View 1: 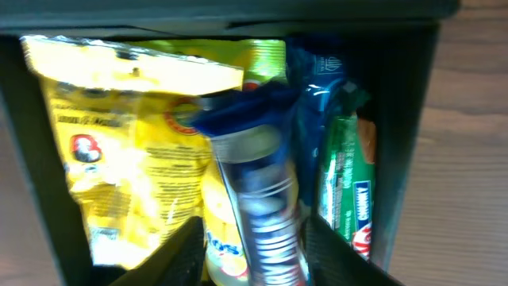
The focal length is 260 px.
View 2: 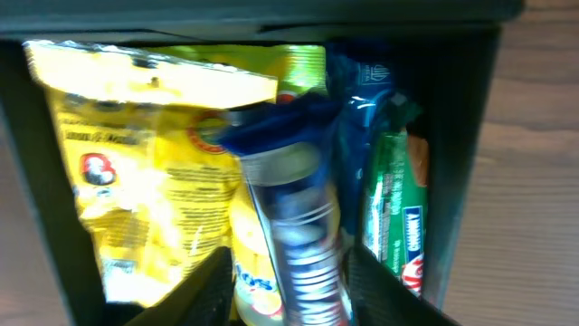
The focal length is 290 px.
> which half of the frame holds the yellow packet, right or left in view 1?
Left.
